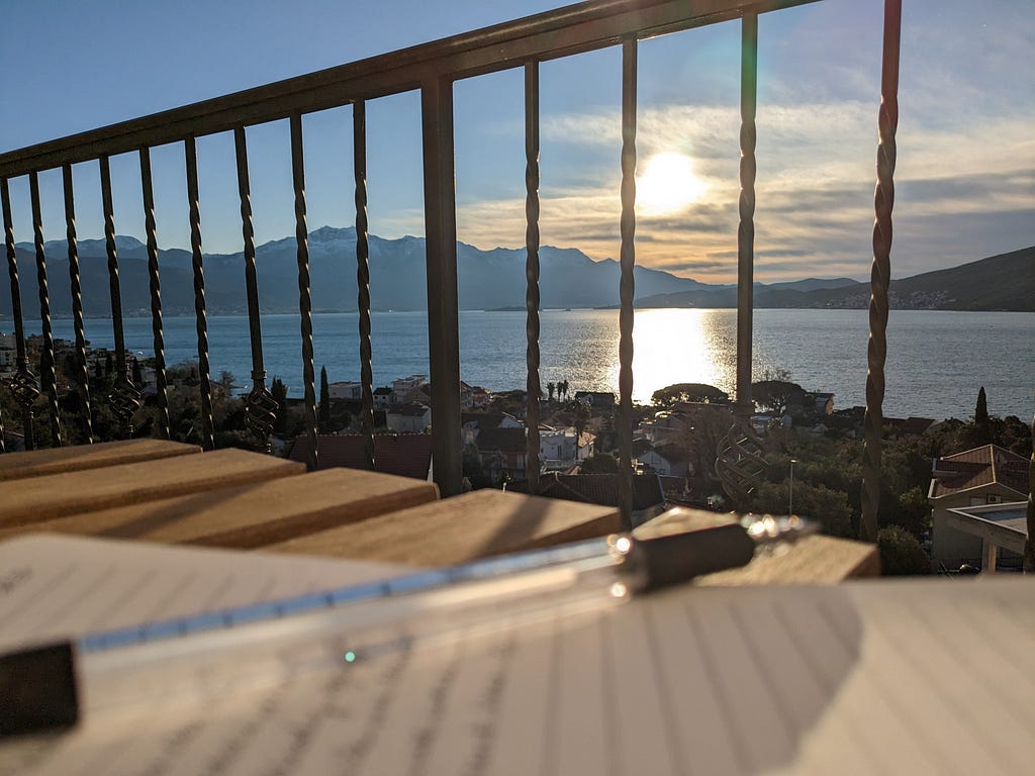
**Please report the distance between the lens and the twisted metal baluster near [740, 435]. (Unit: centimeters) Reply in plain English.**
The estimated depth of the twisted metal baluster near [740, 435] from the camera is 97.8 centimeters.

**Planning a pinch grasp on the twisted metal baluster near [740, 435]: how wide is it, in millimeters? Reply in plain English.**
To fit around the twisted metal baluster near [740, 435], the fingers should spread 14 millimeters.

